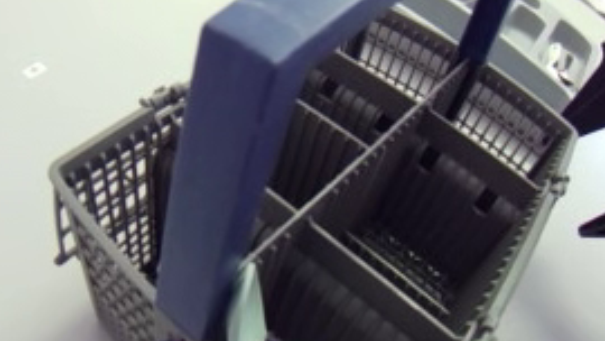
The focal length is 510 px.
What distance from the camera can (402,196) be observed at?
27.4 cm

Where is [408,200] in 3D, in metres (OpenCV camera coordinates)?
(0.058, 0.016, 0.273)

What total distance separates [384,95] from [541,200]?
0.305 feet

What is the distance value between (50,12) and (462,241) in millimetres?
410

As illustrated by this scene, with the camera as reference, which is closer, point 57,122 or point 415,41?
point 415,41

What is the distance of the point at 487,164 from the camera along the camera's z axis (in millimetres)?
234

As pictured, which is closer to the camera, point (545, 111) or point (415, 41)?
point (545, 111)

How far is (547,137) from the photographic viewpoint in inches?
10.16

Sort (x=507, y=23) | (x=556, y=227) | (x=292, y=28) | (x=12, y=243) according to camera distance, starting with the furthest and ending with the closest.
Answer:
(x=507, y=23)
(x=556, y=227)
(x=12, y=243)
(x=292, y=28)

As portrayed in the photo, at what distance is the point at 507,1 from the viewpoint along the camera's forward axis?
8.74 inches

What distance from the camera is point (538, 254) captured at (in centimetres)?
35.1

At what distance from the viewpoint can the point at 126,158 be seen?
0.627ft

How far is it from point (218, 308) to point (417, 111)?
14.8cm

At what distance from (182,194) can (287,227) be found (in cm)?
7.2

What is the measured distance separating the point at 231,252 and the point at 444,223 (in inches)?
7.09

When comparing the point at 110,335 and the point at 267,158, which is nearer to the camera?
the point at 267,158

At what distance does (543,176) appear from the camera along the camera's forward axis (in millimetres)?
238

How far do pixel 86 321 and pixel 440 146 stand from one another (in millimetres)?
204

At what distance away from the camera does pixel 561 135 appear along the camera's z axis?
0.836 feet

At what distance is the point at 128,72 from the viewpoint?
38.4cm

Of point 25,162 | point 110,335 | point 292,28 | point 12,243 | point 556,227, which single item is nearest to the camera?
point 292,28

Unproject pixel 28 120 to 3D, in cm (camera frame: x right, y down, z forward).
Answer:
(-19.7, -4.1, 33.0)

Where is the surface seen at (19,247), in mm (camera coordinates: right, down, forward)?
(-165, 43, 261)
